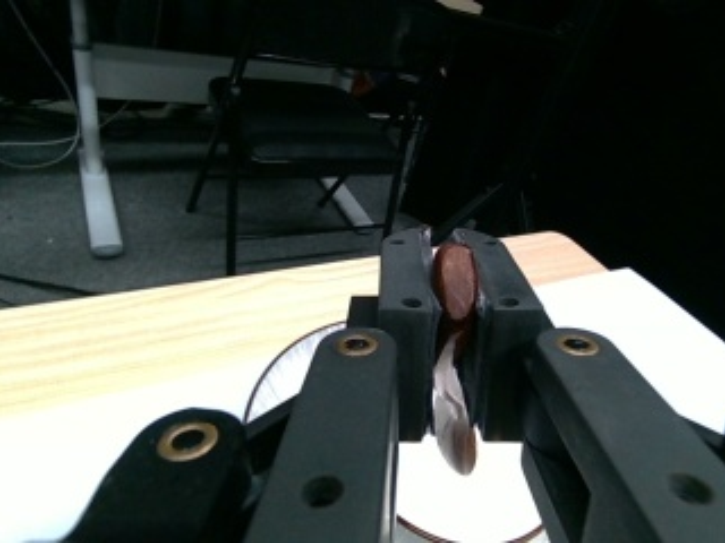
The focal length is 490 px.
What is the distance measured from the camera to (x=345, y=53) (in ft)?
3.267

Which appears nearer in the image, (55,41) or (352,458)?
(352,458)

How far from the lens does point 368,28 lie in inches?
38.42

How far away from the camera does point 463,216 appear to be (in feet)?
4.636

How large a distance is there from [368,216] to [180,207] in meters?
0.567

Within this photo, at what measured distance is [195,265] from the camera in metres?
1.323

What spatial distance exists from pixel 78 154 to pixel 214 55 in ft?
1.807

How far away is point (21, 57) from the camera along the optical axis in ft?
5.072

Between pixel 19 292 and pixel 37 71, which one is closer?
pixel 19 292

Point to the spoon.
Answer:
(451,283)

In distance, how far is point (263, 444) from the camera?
6.8cm

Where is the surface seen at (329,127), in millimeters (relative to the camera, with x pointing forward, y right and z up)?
(1134, -73, 329)

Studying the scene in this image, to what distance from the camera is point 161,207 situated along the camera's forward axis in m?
1.482

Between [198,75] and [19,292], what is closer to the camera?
[19,292]

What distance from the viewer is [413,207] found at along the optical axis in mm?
1648

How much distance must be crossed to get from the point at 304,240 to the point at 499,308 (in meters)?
1.401

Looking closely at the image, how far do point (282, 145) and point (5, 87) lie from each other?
1.100m

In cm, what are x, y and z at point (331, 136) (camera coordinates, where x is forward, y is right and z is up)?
(110.9, -6.6, 30.1)
